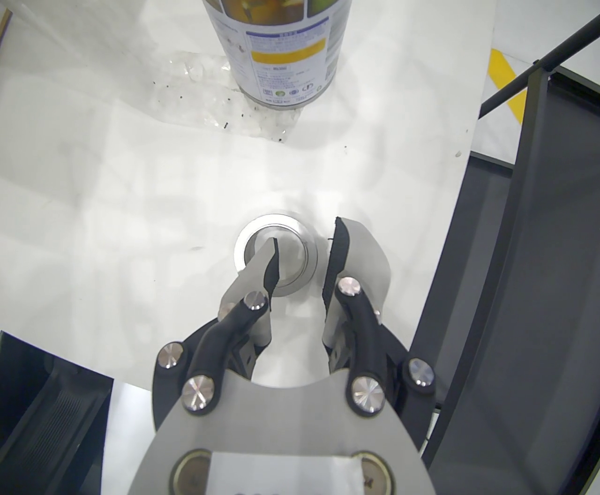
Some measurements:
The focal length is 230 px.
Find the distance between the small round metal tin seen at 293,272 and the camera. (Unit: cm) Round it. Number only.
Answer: 14
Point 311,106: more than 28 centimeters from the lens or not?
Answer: No.
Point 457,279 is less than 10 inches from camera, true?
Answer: No.
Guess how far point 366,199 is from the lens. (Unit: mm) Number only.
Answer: 138
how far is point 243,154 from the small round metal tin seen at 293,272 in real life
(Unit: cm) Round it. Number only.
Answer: 8
